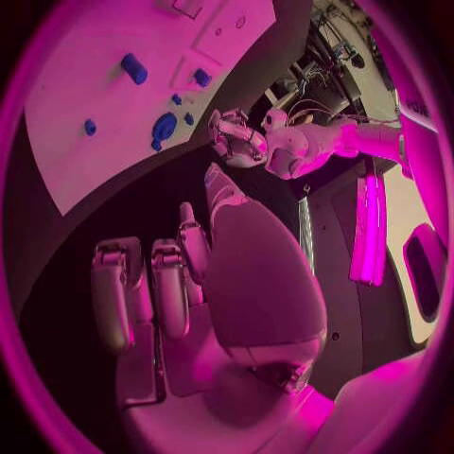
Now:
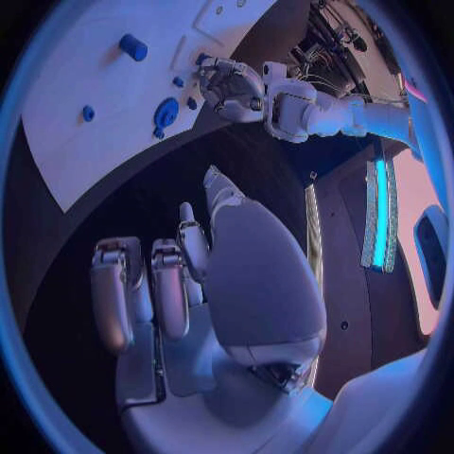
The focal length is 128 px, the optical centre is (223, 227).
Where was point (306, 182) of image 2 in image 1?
[300, 194]
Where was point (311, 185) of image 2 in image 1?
[305, 198]
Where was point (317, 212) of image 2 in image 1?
[309, 224]
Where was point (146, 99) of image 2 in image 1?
[145, 114]
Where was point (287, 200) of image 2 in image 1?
[279, 213]
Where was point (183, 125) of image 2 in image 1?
[180, 138]
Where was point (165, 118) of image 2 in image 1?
[162, 132]
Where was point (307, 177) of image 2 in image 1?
[301, 189]
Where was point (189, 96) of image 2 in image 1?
[187, 111]
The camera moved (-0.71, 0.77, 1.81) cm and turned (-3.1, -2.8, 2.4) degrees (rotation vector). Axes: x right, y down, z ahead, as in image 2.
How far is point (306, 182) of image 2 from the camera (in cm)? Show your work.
Match in image 1: (300, 194)
Lens distortion: too large to triangulate
Depth by eye: about 241.4 cm
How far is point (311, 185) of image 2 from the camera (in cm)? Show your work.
Match in image 1: (305, 198)
Lens distortion: too large to triangulate
Depth by eye: about 234.9 cm
